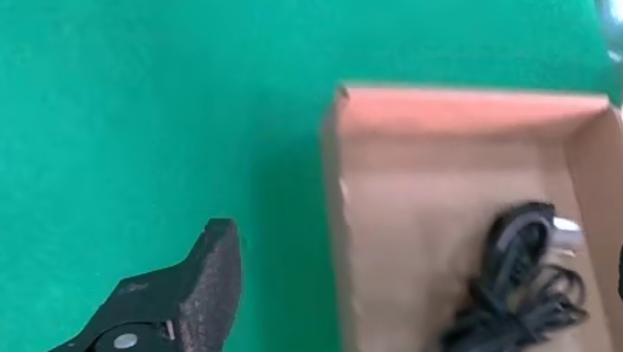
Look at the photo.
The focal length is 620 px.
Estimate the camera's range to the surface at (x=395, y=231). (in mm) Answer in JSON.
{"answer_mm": 345}
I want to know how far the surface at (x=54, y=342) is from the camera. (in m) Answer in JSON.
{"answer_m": 0.290}
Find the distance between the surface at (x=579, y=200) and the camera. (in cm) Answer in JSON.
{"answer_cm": 37.8}
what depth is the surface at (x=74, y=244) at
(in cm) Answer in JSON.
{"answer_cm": 31.1}
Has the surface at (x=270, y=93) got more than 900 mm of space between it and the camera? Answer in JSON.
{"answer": false}
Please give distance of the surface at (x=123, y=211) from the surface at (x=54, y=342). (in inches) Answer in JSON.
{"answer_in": 2.7}
